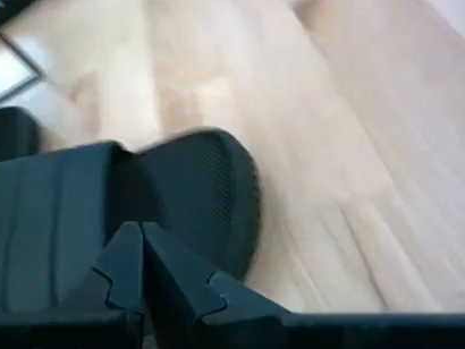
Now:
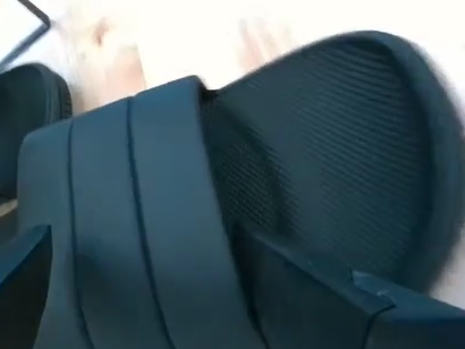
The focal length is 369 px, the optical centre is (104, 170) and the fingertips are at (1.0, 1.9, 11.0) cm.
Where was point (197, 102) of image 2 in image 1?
[107, 163]
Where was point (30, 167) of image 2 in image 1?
out of view
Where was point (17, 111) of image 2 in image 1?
out of view
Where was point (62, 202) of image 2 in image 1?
[6, 222]
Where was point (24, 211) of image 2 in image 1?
out of view
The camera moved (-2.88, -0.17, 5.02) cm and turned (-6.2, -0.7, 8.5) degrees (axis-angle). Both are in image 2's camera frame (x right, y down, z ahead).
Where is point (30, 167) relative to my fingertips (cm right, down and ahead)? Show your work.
Match in image 1: out of view, so can't triangulate
Estimated depth ≈ 13.6 cm
Right of the camera = (x - centre x) × depth / focal length = (30 - 104) × 13.6 / 369 = -2.7 cm
Down from the camera = (y - centre y) × depth / focal length = (167 - 170) × 13.6 / 369 = -0.1 cm
From the fingertips = (right, down, depth) - fingertips = (-2.7, -0.1, 13.6) - (1.0, 1.9, 11.0) = (-3.7, -2.0, 2.6) cm
Between the fingers? no
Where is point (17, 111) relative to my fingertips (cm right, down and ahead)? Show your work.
Match in image 1: out of view, so can't triangulate
Estimated depth ≈ 22.9 cm
Right of the camera = (x - centre x) × depth / focal length = (17 - 104) × 22.9 / 369 = -5.4 cm
Down from the camera = (y - centre y) × depth / focal length = (111 - 170) × 22.9 / 369 = -3.7 cm
From the fingertips = (right, down, depth) - fingertips = (-5.4, -3.7, 22.9) - (1.0, 1.9, 11.0) = (-6.4, -5.6, 11.9) cm
Between the fingers? no
